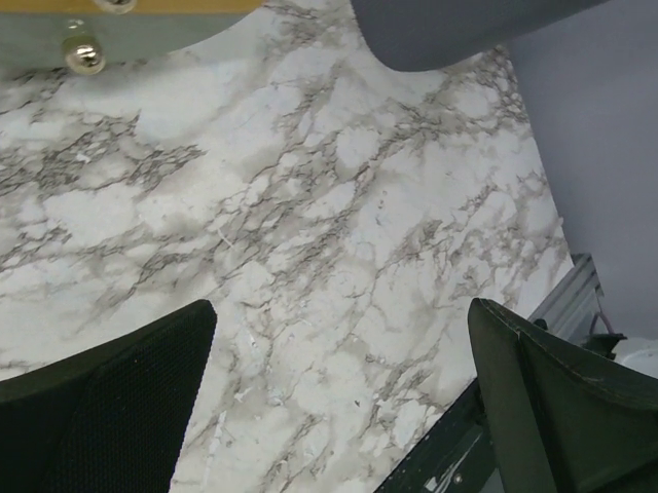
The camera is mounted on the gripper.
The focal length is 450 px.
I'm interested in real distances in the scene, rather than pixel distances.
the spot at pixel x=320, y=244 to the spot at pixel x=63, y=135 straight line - 230 millimetres.
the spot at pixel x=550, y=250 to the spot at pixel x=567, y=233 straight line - 114 millimetres.
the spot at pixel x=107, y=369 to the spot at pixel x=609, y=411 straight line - 90 millimetres.
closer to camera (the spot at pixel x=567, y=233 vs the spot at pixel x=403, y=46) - The spot at pixel x=403, y=46.
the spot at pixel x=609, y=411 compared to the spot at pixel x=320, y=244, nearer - The spot at pixel x=609, y=411.
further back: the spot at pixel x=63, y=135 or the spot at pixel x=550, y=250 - The spot at pixel x=550, y=250.
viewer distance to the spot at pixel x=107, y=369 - 90 millimetres.
